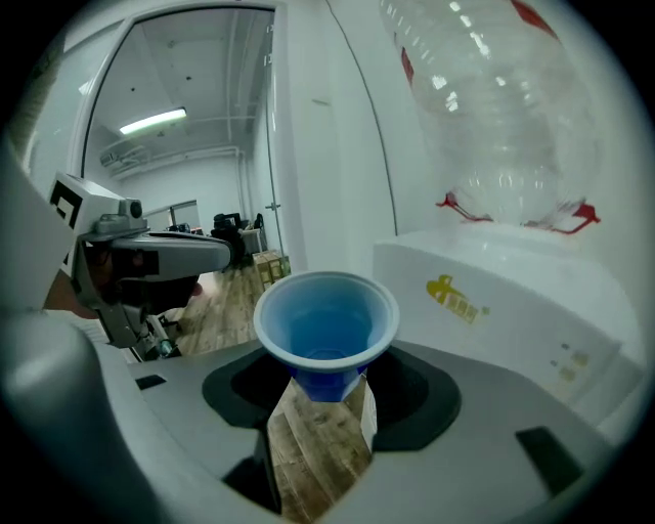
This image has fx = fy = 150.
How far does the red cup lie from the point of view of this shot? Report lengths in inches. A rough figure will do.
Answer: no red cup in view
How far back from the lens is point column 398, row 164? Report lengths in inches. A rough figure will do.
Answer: 16 inches
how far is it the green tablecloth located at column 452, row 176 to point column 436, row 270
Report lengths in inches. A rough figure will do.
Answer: no green tablecloth visible
